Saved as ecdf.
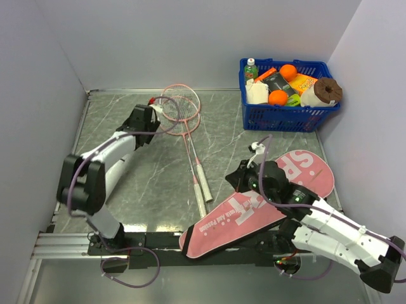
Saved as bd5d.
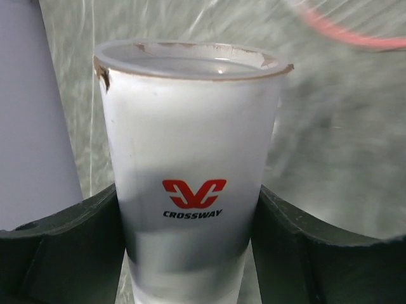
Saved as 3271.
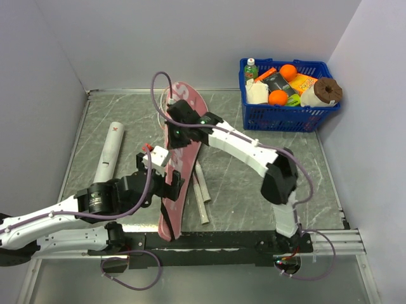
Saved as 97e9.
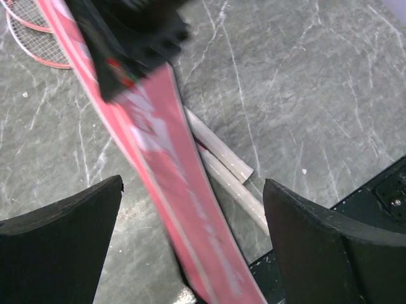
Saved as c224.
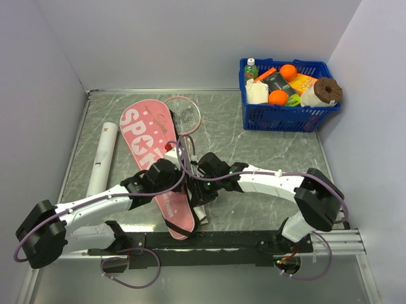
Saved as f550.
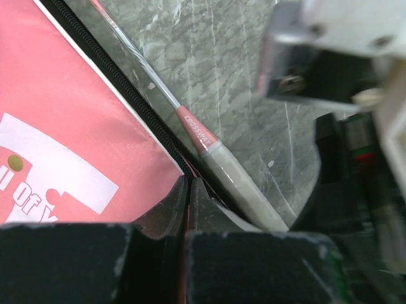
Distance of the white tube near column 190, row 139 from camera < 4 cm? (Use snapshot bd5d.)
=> No
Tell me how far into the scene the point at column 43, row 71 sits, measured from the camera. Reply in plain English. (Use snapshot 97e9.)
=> Around 44.3 cm.
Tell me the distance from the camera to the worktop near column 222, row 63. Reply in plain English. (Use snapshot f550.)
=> It's 24.9 cm away.
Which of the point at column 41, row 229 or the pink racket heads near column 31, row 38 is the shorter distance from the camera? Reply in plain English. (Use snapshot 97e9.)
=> That's the point at column 41, row 229.
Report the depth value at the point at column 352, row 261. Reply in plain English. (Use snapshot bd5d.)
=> 4.8 cm.
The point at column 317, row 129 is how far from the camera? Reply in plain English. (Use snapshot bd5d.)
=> Maybe 21.0 cm.
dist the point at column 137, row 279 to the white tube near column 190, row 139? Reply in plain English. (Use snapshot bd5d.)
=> Around 7.8 cm.
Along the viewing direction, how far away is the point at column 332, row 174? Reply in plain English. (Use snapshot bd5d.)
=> I'd say 20.8 cm.
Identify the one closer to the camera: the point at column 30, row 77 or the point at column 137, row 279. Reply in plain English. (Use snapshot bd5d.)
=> It's the point at column 137, row 279.
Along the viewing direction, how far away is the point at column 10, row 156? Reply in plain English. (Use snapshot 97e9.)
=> About 39.2 cm.
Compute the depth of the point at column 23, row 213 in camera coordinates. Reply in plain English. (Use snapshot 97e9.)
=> Approximately 36.8 cm.
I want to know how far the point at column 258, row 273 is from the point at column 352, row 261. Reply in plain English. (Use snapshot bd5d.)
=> That's roughly 7.5 cm.
